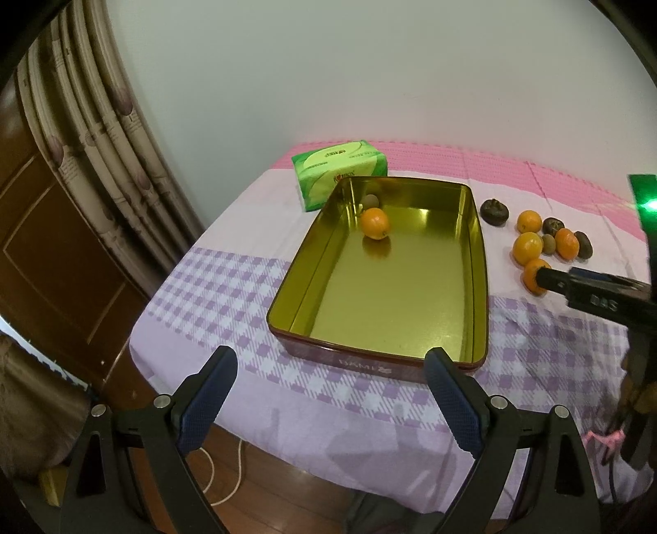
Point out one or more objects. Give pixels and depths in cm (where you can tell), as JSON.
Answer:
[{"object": "green tissue pack", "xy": [339, 171], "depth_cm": 33.5}, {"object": "gold-lined red tin", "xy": [478, 263], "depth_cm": 21.5}, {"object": "small kiwi", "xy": [370, 201]}]

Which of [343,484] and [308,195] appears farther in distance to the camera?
[308,195]

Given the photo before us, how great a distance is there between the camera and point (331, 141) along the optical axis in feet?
1.857

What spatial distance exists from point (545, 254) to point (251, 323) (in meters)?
0.376

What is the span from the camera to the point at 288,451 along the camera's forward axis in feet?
0.573

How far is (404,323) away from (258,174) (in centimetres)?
70.1

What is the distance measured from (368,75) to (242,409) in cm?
60.6

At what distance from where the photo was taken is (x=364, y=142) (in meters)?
0.375

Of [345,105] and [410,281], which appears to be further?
[345,105]

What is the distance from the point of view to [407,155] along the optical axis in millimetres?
453

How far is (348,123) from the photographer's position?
0.513m

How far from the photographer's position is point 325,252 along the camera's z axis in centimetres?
30.1

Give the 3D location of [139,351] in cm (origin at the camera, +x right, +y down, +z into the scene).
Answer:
(-26.2, 10.1, 26.6)

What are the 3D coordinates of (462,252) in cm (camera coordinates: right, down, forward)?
(15.7, -3.1, 26.9)

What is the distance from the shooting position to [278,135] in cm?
60.1

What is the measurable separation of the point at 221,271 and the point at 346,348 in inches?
9.05

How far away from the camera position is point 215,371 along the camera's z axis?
0.084m

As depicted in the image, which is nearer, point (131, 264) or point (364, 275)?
point (364, 275)
